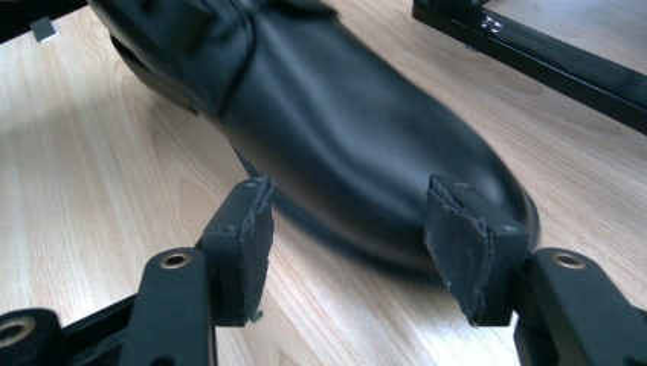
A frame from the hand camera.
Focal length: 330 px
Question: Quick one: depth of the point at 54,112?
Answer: 284 mm

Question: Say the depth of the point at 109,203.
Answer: 219 mm

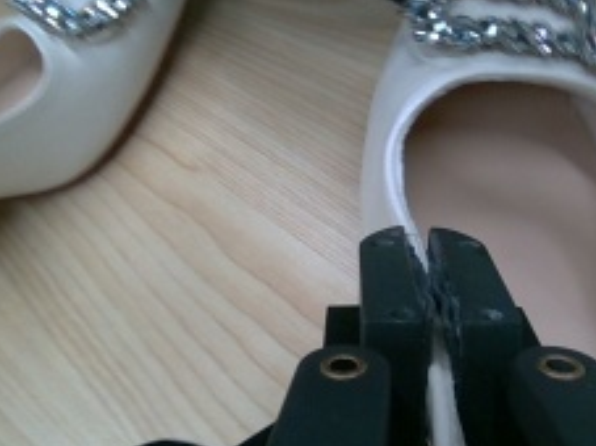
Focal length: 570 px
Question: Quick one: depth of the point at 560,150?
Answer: 164 mm

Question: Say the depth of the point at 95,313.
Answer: 220 mm

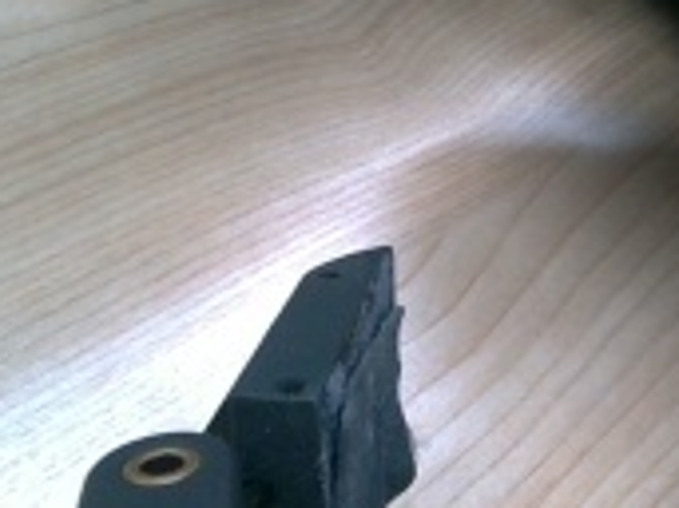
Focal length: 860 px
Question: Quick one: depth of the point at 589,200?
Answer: 183 mm

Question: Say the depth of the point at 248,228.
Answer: 168 mm

